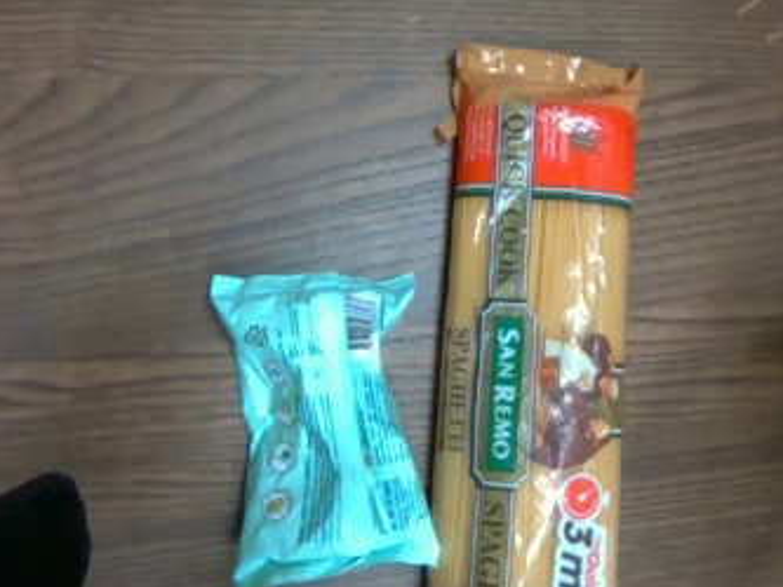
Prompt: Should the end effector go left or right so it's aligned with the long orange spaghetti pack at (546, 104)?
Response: right

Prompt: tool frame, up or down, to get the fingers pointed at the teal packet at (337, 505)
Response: down

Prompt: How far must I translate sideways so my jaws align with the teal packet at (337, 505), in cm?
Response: left 5.4 centimetres

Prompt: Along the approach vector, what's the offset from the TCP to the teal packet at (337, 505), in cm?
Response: ~15.9 centimetres

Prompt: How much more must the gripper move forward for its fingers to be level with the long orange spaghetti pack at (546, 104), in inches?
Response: ~10.9 inches

